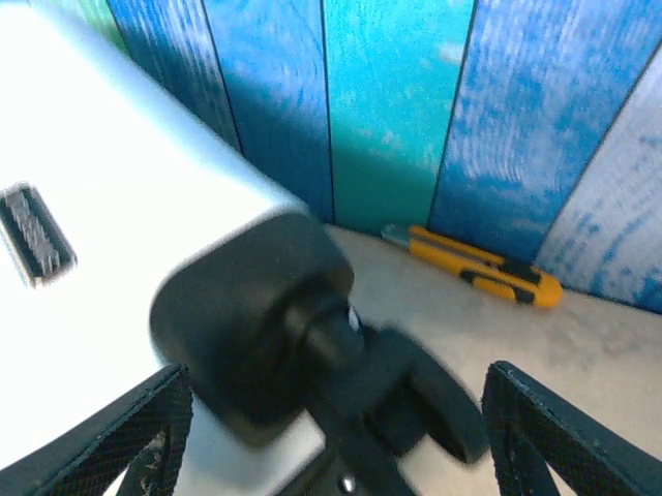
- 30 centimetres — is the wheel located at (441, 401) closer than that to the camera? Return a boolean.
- true
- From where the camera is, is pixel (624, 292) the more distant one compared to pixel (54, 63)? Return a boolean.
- true
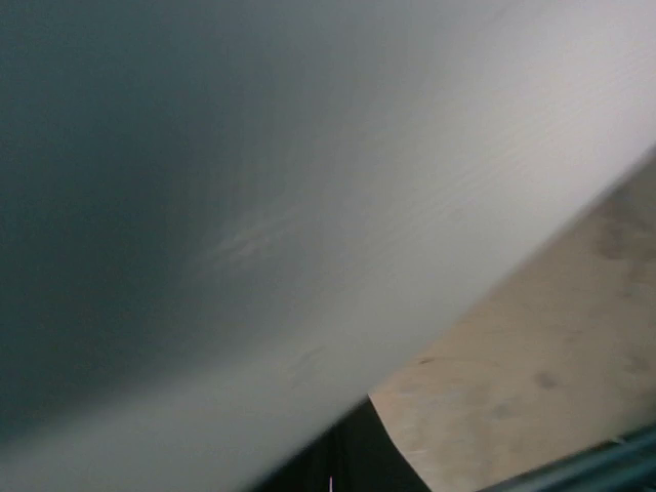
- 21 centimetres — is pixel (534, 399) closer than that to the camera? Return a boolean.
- false
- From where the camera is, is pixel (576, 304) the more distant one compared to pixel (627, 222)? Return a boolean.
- false
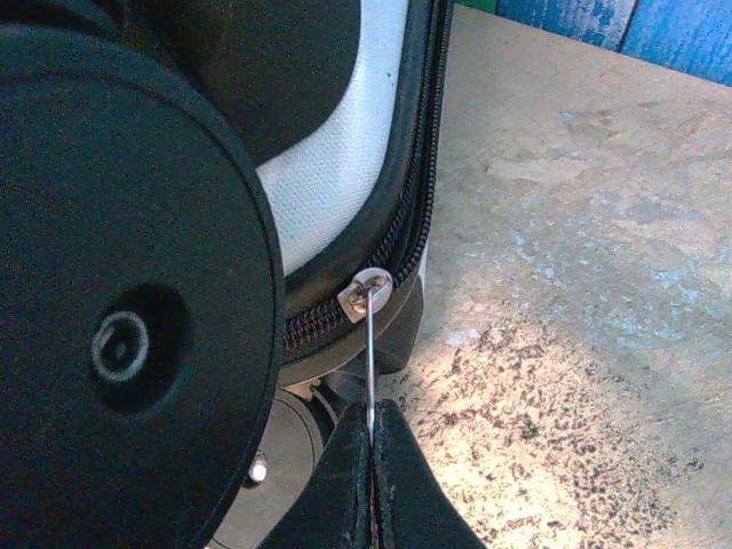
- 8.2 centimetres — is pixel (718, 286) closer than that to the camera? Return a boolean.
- false
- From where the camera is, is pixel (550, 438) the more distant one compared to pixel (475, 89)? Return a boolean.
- false
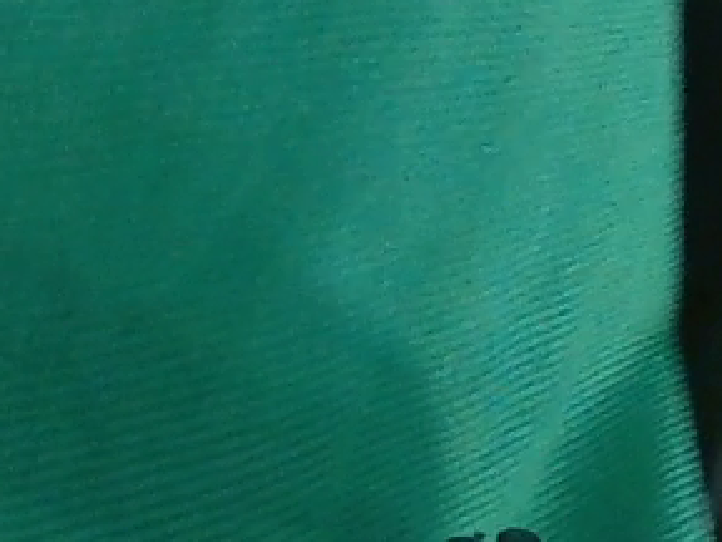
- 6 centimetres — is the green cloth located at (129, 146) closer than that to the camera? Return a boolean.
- false
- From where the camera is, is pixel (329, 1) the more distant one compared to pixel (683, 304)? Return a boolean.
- false
